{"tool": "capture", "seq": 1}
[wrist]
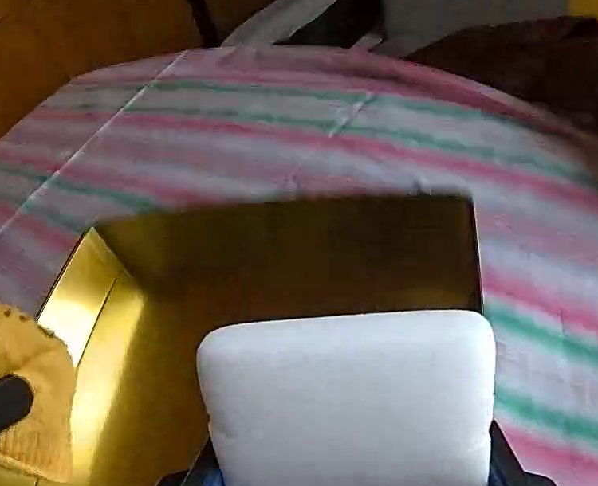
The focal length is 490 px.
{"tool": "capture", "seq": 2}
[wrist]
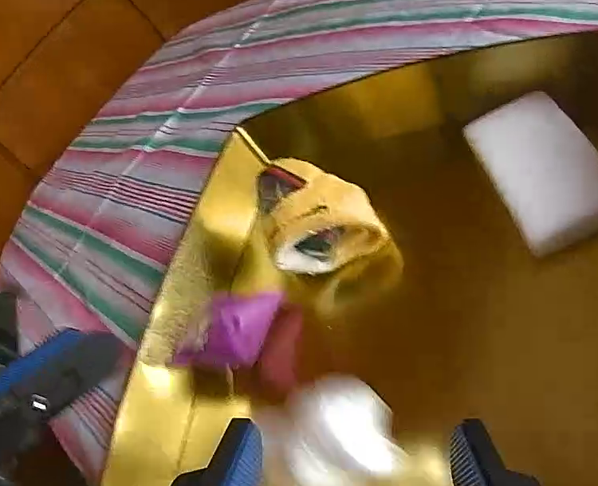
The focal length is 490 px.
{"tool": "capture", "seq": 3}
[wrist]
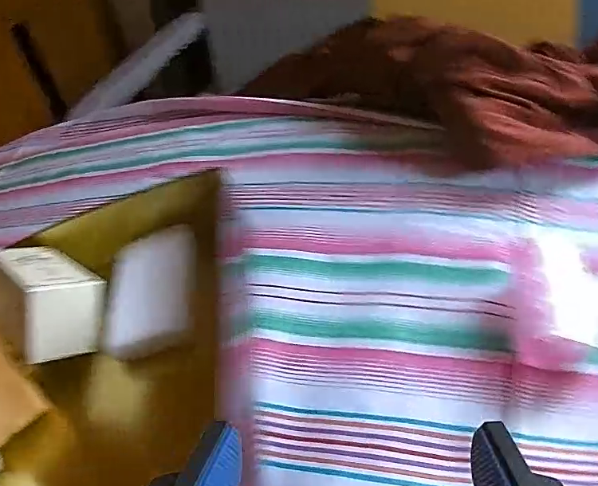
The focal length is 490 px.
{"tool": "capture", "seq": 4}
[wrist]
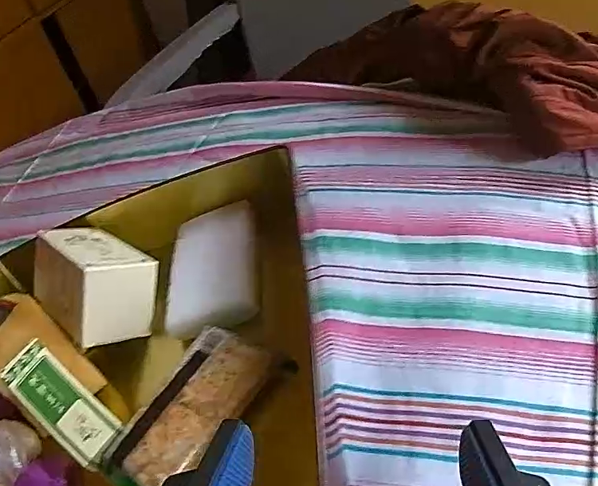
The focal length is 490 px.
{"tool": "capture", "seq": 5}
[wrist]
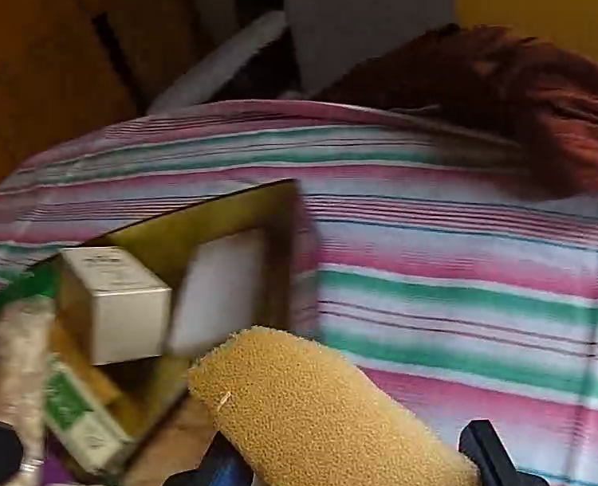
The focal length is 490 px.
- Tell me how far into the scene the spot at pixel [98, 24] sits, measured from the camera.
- Somewhere near 112.4 centimeters.
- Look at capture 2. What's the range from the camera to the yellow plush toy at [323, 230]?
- I'd say 26.2 centimeters.
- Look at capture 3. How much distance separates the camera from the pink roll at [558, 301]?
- Looks like 21.0 centimeters.
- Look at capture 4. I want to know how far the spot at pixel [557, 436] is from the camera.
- Looks like 18.2 centimeters.
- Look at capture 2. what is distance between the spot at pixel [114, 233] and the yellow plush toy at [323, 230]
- It comes to 28.9 centimeters.
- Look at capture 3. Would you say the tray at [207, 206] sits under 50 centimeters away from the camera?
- Yes.
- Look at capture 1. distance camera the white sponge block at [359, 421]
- Somewhere near 8.5 centimeters.
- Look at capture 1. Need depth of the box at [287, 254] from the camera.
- 32.8 centimeters or so.
